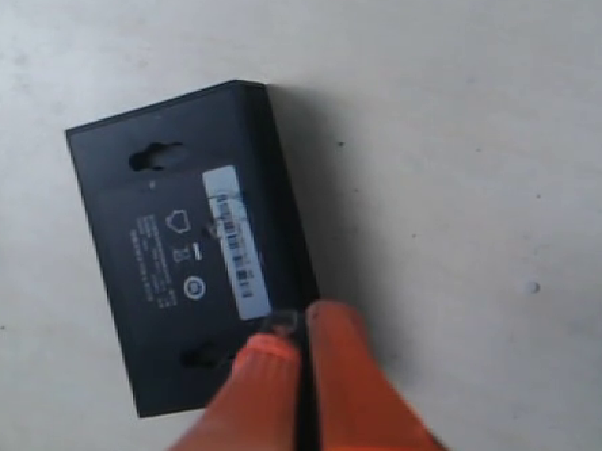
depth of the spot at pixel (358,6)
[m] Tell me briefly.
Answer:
The estimated depth of the spot at pixel (358,6) from the camera is 0.179 m.
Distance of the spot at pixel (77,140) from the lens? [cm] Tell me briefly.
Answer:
The spot at pixel (77,140) is at a depth of 18.2 cm.
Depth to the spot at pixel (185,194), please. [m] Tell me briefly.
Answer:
Relative to the camera, the spot at pixel (185,194) sits at a depth of 0.175 m.
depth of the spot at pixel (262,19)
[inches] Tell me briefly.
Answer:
Seen from the camera, the spot at pixel (262,19) lies at a depth of 7.4 in.
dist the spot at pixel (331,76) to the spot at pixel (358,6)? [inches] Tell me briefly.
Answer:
Going straight from the spot at pixel (331,76) to the spot at pixel (358,6) covers 0.8 in.
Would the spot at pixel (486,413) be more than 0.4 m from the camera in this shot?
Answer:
Nope
